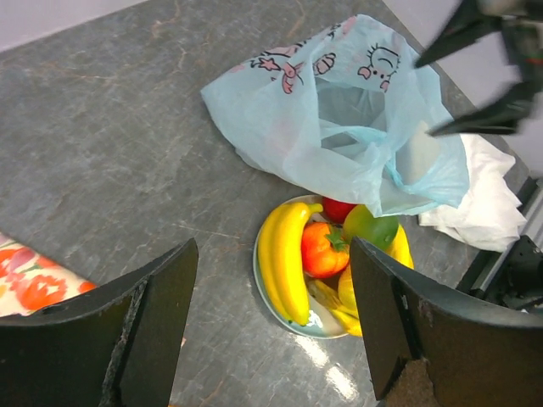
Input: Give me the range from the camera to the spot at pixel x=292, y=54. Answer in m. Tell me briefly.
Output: The range from the camera to the spot at pixel x=292, y=54 is 0.489 metres.
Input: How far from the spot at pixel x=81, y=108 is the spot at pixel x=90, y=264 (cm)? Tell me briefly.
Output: Going straight from the spot at pixel x=90, y=264 to the spot at pixel x=81, y=108 covers 21.6 centimetres.
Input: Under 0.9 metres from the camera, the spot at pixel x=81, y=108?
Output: Yes.
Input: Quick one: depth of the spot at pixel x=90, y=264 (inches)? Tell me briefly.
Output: The estimated depth of the spot at pixel x=90, y=264 from the camera is 15.8 inches.
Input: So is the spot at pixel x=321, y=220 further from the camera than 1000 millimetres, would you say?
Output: No.
